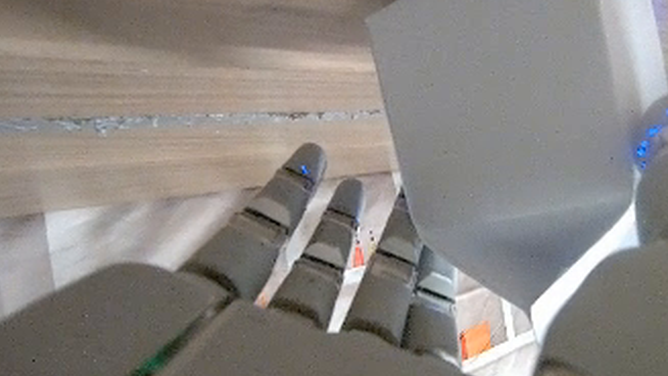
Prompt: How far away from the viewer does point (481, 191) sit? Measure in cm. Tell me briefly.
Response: Point (481, 191) is at a depth of 12 cm.

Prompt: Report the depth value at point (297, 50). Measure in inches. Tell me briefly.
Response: From where the picture was taken, point (297, 50) is about 8 in away.

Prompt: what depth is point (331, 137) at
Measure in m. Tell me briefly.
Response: Measured from the camera, point (331, 137) is 0.37 m away.

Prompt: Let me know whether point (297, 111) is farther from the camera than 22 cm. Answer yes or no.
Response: Yes.

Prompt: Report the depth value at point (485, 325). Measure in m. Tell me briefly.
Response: The distance between the lens and point (485, 325) is 0.66 m.

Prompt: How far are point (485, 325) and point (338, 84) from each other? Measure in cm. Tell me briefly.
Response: The 3D distance between point (485, 325) and point (338, 84) comes to 53 cm.

